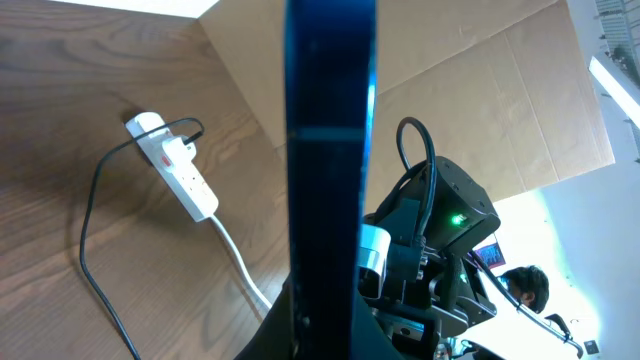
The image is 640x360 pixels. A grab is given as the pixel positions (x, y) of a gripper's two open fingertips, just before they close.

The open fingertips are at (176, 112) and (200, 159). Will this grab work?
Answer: Yes

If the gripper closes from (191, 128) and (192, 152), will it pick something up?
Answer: Yes

